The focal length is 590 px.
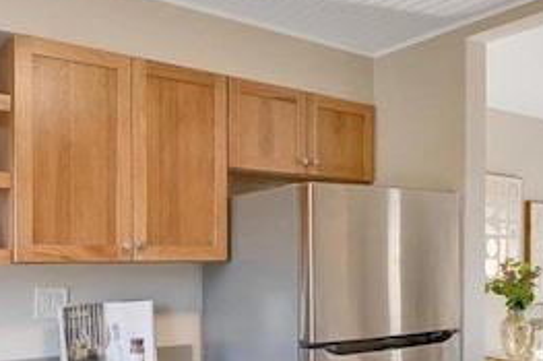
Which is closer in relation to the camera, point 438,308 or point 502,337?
point 438,308

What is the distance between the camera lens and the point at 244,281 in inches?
88.0

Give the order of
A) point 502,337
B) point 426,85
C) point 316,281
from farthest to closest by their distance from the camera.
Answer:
point 502,337 → point 426,85 → point 316,281

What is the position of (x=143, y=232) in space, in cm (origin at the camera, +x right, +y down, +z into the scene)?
(-46, 19, 209)

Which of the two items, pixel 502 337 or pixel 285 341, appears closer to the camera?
pixel 285 341

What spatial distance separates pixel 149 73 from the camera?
221 cm

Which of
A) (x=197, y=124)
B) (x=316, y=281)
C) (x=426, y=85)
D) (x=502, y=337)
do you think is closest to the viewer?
(x=316, y=281)

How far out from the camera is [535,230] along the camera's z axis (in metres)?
4.32

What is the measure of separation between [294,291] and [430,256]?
23.4 inches

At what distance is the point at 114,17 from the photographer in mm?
2259

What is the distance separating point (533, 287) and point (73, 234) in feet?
10.8

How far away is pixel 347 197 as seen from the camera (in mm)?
2043

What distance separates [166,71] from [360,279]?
3.42 feet

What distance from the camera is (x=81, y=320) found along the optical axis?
212cm

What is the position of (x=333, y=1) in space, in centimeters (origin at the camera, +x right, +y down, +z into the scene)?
(23, -67, 244)

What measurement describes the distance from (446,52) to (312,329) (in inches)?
55.2

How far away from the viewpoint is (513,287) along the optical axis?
12.1 ft

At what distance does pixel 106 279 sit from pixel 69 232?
407 millimetres

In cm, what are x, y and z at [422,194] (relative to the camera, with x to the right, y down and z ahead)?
(56, 7, 224)

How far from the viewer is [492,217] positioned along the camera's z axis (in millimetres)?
4036

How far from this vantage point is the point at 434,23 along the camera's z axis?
2.66 metres

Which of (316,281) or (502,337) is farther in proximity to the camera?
(502,337)

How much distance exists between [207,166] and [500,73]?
2034 millimetres
